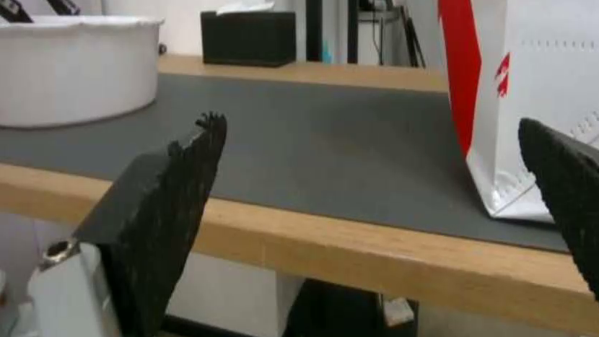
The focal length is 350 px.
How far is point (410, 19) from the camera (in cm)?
292.2
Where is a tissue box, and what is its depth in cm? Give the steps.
Pixel: (237, 37)
Edge pixels: (202, 38), (295, 38)
Span in the image = 295 - 202 = 93 px
Real span: about 22.5 cm
Depth = focal length * real span / span in the image = 350 * 22.5 / 93 = 84.7 cm
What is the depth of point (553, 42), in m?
0.241
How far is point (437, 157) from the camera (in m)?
0.372
